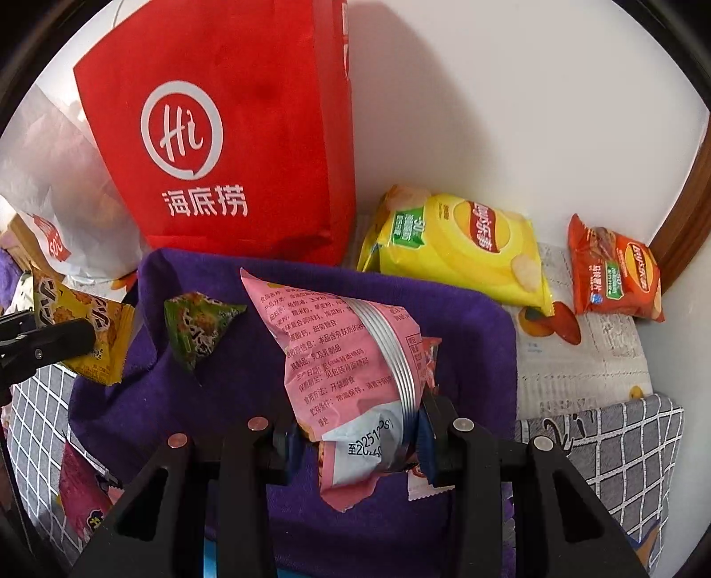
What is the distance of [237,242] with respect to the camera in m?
0.215

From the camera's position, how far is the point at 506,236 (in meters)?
0.229

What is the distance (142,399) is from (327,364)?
0.679 ft

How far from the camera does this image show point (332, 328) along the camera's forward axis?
9.0 centimetres

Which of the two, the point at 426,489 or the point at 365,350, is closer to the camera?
the point at 365,350

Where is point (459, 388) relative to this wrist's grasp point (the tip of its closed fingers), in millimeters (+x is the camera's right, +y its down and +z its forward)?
(69, 25, 51)

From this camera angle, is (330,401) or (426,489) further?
(426,489)

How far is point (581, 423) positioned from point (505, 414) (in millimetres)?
95

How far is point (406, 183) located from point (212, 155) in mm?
197

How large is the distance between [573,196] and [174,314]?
41.5 centimetres

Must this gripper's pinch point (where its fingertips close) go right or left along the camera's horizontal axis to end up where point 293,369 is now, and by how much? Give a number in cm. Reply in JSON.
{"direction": "left", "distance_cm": 2.2}

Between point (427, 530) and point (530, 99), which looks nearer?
point (427, 530)

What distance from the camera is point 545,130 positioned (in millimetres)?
187

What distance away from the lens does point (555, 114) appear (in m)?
0.170

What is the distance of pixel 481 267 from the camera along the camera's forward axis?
8.45 inches

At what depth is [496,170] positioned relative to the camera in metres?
0.241

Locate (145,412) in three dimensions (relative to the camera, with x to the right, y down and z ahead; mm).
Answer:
(-181, 92, 164)

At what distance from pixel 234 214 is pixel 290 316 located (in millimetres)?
148

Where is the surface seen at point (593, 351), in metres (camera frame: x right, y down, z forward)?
(0.240, 0.050, 0.205)

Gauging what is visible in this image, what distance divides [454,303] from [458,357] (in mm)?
40

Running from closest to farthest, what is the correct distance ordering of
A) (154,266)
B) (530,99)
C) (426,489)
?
1. (426,489)
2. (530,99)
3. (154,266)

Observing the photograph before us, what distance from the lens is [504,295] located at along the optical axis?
215 mm

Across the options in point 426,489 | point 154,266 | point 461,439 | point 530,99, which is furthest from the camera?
point 154,266

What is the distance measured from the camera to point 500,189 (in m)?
0.257

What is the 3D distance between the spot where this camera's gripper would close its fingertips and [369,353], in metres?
0.045

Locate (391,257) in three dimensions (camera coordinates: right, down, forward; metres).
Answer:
(0.024, -0.037, 0.218)

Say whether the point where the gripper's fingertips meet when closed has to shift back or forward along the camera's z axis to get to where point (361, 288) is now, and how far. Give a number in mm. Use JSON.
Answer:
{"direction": "forward", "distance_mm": 82}
